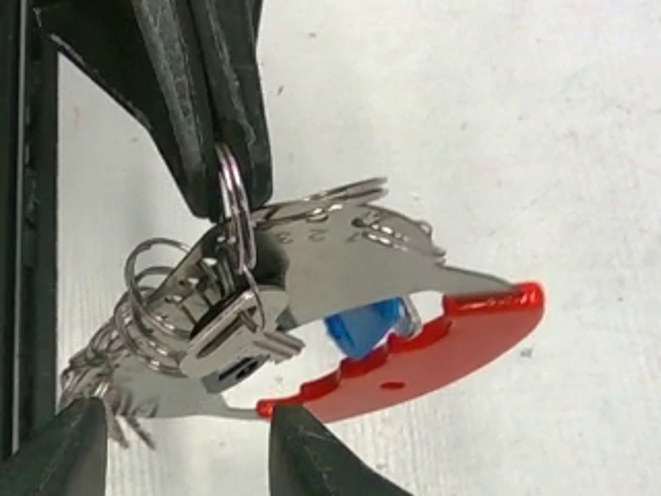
Determine the distance from the point at [571, 277] to the point at [643, 311]. In millimeters, please. Digits only.
35
the depth at the point at [571, 277] (millimeters)? Digits only.
407
Tell me if the point at [643, 311] is farther away than the point at [133, 364]. (Y/N)
Y
When you look at this picture and think about how far things are from the camera, which would you say is nearer, the point at [327, 36] or the point at [564, 315]?
point at [564, 315]
Depth reading at the point at [635, 346] (millimeters)? Digits only.
394
Kindly provide the distance between the point at [133, 364] and the point at [327, 36]. In millimeters, please. Digits only.
345
